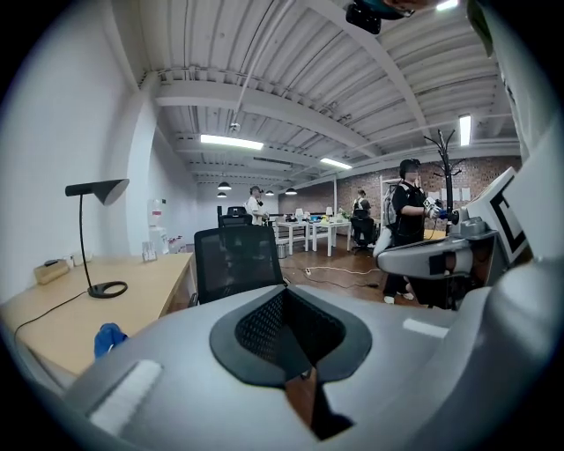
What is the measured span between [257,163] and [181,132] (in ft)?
7.838

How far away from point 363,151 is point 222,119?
11.904 ft

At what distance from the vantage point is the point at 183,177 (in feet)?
11.615

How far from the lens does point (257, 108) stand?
64.51 inches

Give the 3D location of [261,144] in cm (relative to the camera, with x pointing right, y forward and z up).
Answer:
(-43.8, 243.7, 156.4)

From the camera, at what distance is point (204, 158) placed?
12.557ft

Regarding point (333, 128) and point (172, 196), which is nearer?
point (333, 128)

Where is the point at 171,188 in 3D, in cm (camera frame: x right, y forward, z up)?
(-275.3, 267.1, 83.1)

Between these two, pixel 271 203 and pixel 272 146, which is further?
pixel 271 203

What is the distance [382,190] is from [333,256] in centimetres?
244.9

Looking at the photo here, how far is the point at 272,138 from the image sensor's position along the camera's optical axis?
3.226 m

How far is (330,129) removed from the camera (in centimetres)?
230.8

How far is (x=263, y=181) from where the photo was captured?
528.3 cm

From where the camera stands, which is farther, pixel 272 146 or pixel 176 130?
pixel 272 146

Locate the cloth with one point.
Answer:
(107,336)

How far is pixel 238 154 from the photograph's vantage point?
3578 millimetres

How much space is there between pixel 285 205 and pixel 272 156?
6.652 feet

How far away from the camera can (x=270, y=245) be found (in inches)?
32.66
